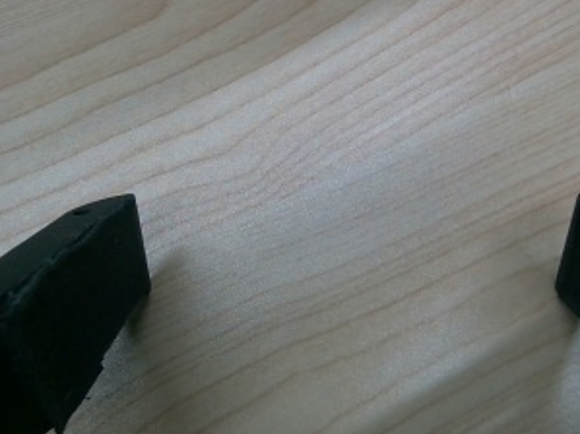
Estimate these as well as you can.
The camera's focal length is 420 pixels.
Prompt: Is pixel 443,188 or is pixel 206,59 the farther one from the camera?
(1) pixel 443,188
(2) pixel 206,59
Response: (2) pixel 206,59

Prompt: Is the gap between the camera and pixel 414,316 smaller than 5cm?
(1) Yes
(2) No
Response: (2) No

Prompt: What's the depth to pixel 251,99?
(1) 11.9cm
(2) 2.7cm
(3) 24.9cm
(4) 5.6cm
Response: (1) 11.9cm

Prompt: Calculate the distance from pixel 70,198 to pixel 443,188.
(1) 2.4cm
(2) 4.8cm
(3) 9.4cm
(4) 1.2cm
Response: (3) 9.4cm

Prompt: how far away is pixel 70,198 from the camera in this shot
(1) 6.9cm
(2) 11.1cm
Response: (2) 11.1cm

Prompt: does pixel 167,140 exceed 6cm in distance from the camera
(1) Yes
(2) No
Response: (1) Yes

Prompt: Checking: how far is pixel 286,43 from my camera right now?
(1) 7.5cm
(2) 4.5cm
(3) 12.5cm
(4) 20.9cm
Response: (3) 12.5cm

